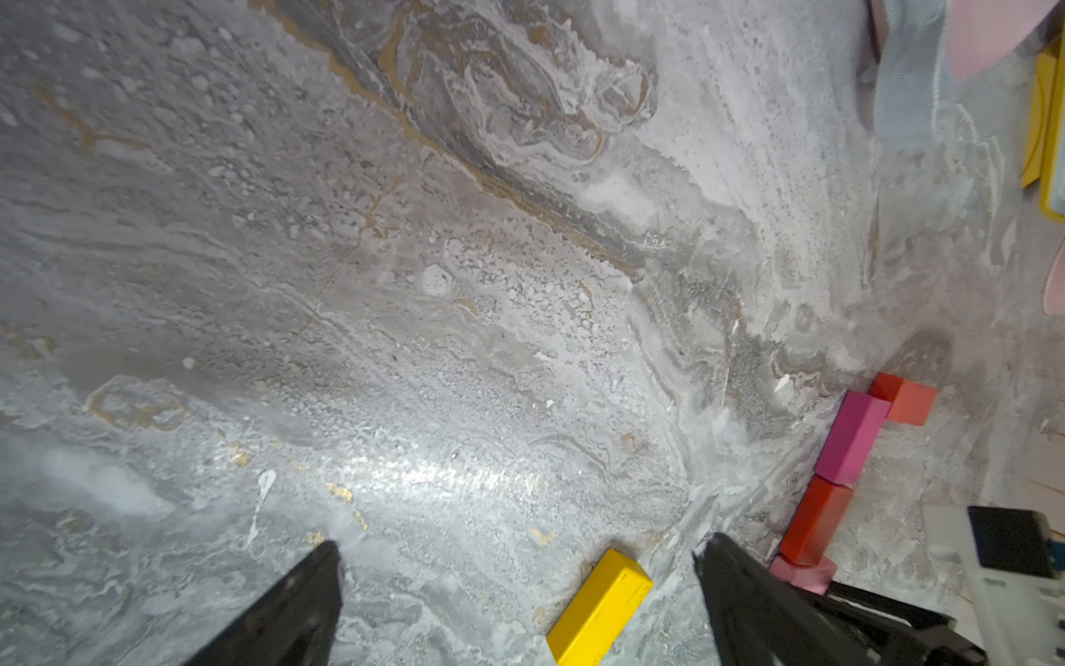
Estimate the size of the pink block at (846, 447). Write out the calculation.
True span: about 6.0 cm
Edges: (832, 481), (870, 396)
Span in pixels = sqrt((870 - 832)^2 + (481 - 396)^2) = 93 px
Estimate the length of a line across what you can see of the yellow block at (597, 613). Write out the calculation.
True span: about 3.2 cm
Edges: (574, 597), (621, 630)
Span in pixels = sqrt((621 - 574)^2 + (630 - 597)^2) = 57 px
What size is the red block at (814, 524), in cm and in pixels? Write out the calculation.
True span: about 6.1 cm
Edges: (795, 564), (834, 484)
Span in pixels = sqrt((834 - 795)^2 + (564 - 484)^2) = 89 px
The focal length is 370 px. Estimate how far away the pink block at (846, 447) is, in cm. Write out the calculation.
Distance from the camera = focal length * true span / span in pixels = 370 * 6.0 / 93 = 23.9 cm
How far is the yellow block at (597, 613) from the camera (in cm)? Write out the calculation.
Distance from the camera = focal length * true span / span in pixels = 370 * 3.2 / 57 = 20.8 cm
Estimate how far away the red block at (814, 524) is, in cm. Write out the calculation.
Distance from the camera = focal length * true span / span in pixels = 370 * 6.1 / 89 = 25.4 cm
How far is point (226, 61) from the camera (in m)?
0.097
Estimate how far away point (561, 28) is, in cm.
12.5
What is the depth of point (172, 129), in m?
0.096
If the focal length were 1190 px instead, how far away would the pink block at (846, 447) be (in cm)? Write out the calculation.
Distance from the camera = focal length * true span / span in pixels = 1190 * 6.0 / 93 = 76.8 cm
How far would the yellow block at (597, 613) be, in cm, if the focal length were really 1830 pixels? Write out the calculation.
Distance from the camera = focal length * true span / span in pixels = 1830 * 3.2 / 57 = 102.7 cm
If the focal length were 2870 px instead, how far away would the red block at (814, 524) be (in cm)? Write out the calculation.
Distance from the camera = focal length * true span / span in pixels = 2870 * 6.1 / 89 = 196.7 cm
